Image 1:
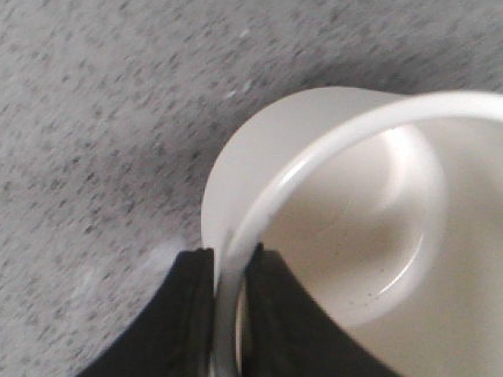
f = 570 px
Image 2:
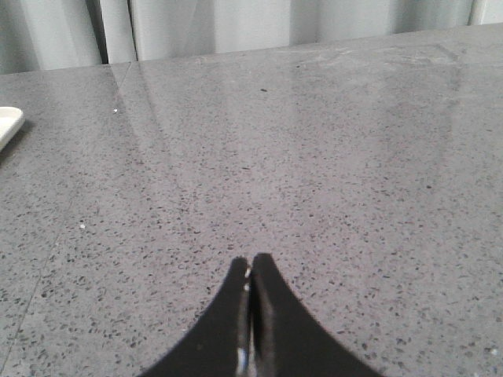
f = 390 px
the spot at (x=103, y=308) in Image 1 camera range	243 millimeters
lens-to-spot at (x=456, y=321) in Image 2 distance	167 millimeters
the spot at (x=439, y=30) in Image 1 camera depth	226 millimeters
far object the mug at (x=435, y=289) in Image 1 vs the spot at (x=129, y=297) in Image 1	the spot at (x=129, y=297) in Image 1
